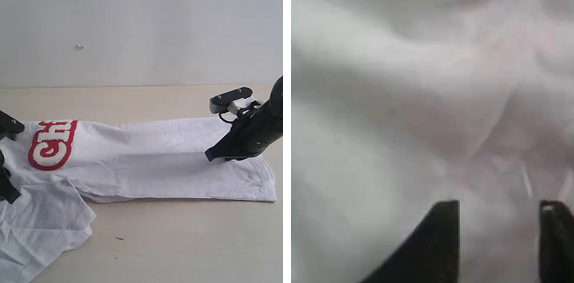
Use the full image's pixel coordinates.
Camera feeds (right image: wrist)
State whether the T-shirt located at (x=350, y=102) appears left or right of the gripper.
left
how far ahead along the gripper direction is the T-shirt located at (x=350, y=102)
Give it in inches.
1.6
